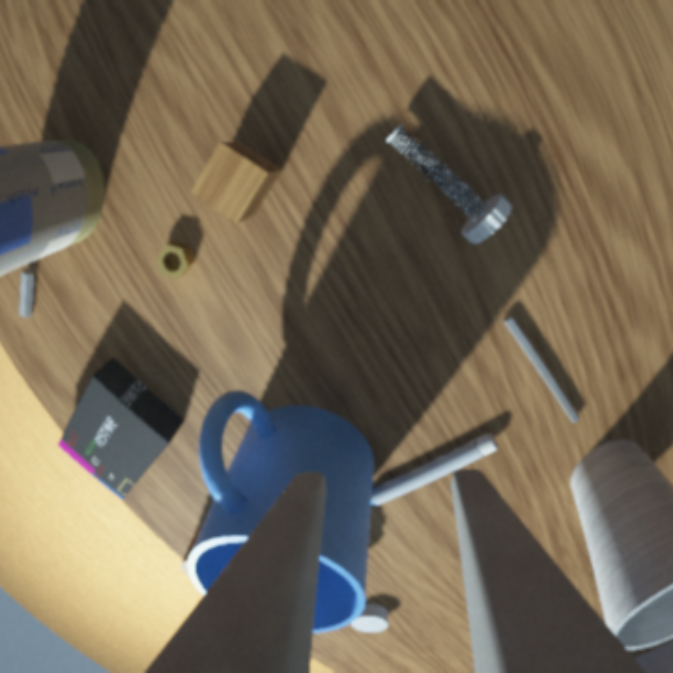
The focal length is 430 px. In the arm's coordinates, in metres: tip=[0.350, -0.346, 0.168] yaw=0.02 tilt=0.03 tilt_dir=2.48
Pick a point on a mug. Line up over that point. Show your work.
Mug: pixel (268, 475)
Where the gripper would land: (392, 301)
Offset right in the picture ≈ -0.056 m
Offset up in the picture ≈ -0.060 m
Picture right, in the arm's axes = (cos(yaw), sin(yaw)) = (cos(0.02), sin(0.02)) = (1.000, 0.020)
Picture up, in the arm's axes = (-sin(yaw), cos(yaw)) = (-0.020, 1.000)
Move = offset right * picture right + offset up * picture up = -0.056 * (1.000, 0.020) + (-0.060) * (-0.020, 1.000) = (-0.055, -0.061) m
Target = tip + move = (0.350, -0.346) + (-0.055, -0.061) = (0.295, -0.407) m
Distance to move = sqrt((-0.055)^2 + (-0.061)^2) = 0.082 m
Lined up before the move (within 0.02 m)? 0.082 >= 0.02, so no
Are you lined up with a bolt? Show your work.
Bolt: pixel (462, 195)
Where the gripper would land: (392, 301)
Offset right in the picture ≈ 0.029 m
Offset up in the picture ≈ 0.052 m
Picture right, in the arm's axes = (cos(yaw), sin(yaw)) = (cos(0.02), sin(0.02)) = (1.000, 0.020)
Picture up, in the arm's axes = (-sin(yaw), cos(yaw)) = (-0.020, 1.000)
Move = offset right * picture right + offset up * picture up = 0.029 * (1.000, 0.020) + 0.052 * (-0.020, 1.000) = (0.028, 0.053) m
Target = tip + move = (0.350, -0.346) + (0.028, 0.053) = (0.378, -0.293) m
Distance to move = sqrt(0.028^2 + 0.053^2) = 0.060 m
Lined up (within 0.02 m)? 0.060 >= 0.02, so no
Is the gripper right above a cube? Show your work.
Cube: pixel (236, 180)
Where the gripper would land: (392, 301)
Offset right in the picture ≈ -0.063 m
Offset up in the picture ≈ 0.062 m
Picture right, in the arm's axes = (cos(yaw), sin(yaw)) = (cos(0.02), sin(0.02)) = (1.000, 0.020)
Picture up, in the arm's axes = (-sin(yaw), cos(yaw)) = (-0.020, 1.000)
Move = offset right * picture right + offset up * picture up = -0.063 * (1.000, 0.020) + 0.062 * (-0.020, 1.000) = (-0.064, 0.061) m
Target = tip + move = (0.350, -0.346) + (-0.064, 0.061) = (0.286, -0.285) m
Distance to move = sqrt((-0.064)^2 + 0.061^2) = 0.088 m
Lined up (within 0.02 m)? 0.088 >= 0.02, so no
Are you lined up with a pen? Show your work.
Pen: pixel (434, 468)
Where the gripper would land: (392, 301)
Offset right in the picture ≈ 0.022 m
Offset up in the picture ≈ -0.097 m
Picture right, in the arm's axes = (cos(yaw), sin(yaw)) = (cos(0.02), sin(0.02)) = (1.000, 0.020)
Picture up, in the arm's axes = (-sin(yaw), cos(yaw)) = (-0.020, 1.000)
Move = offset right * picture right + offset up * picture up = 0.022 * (1.000, 0.020) + (-0.097) * (-0.020, 1.000) = (0.024, -0.097) m
Target = tip + move = (0.350, -0.346) + (0.024, -0.097) = (0.374, -0.443) m
Distance to move = sqrt(0.024^2 + (-0.097)^2) = 0.100 m
Lined up (within 0.02 m)? 0.100 >= 0.02, so no
